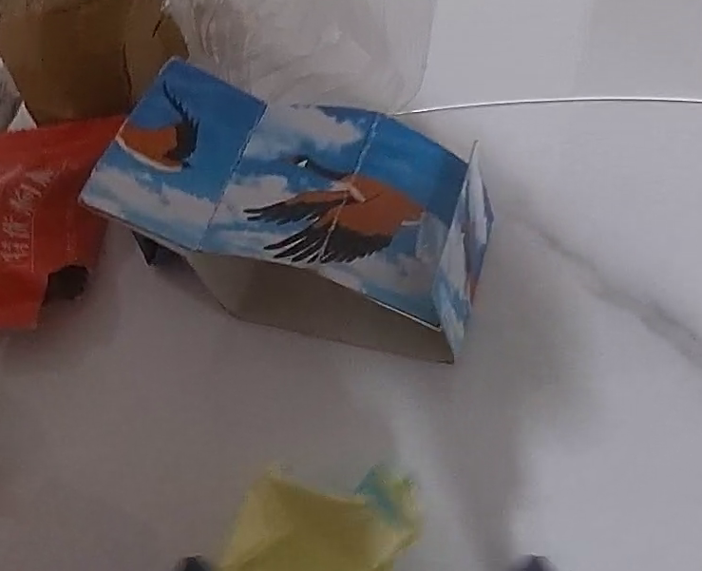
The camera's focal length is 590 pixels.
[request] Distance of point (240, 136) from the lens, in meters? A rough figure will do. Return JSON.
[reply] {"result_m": 0.15}
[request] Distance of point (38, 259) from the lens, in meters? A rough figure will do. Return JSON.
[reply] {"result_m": 0.17}
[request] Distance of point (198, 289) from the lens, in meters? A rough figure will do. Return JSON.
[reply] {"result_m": 0.17}
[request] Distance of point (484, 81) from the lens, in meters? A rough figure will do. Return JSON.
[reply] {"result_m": 0.21}
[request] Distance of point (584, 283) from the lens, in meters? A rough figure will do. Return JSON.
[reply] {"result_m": 0.16}
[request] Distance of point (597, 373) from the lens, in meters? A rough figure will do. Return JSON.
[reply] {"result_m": 0.15}
